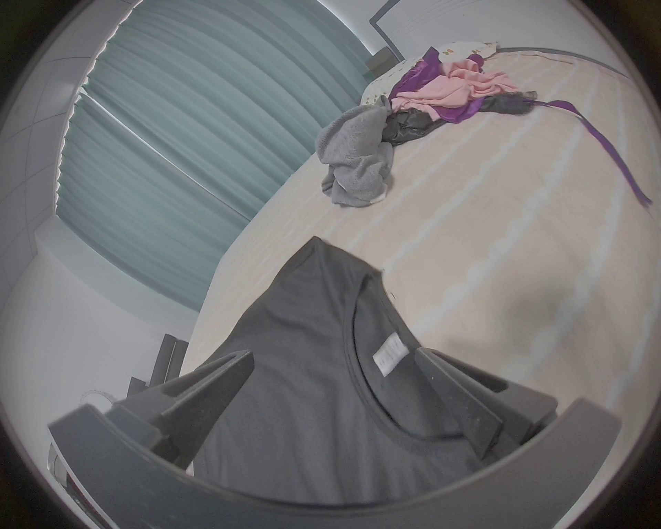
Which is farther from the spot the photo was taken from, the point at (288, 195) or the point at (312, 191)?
The point at (288, 195)
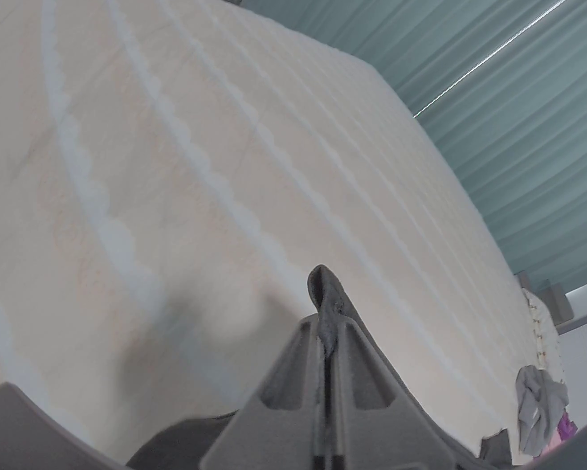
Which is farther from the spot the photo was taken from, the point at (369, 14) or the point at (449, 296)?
The point at (369, 14)
